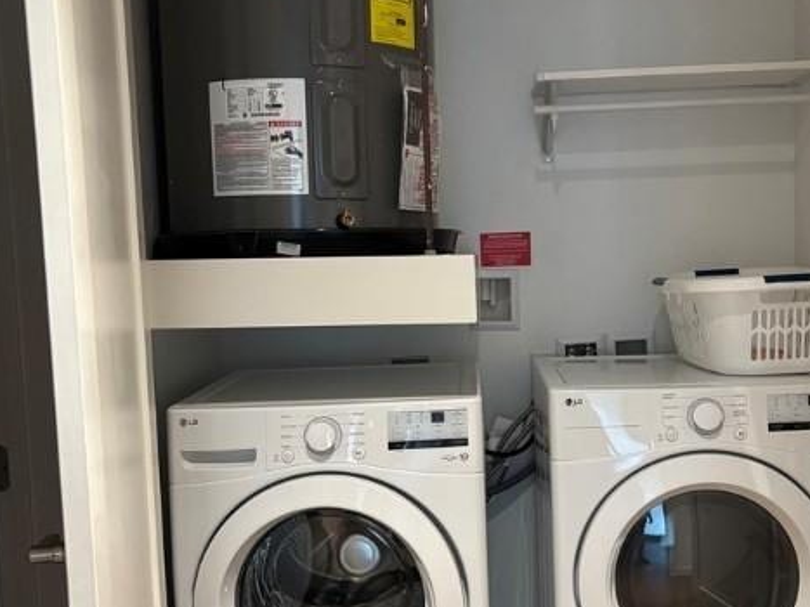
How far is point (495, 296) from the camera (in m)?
2.549
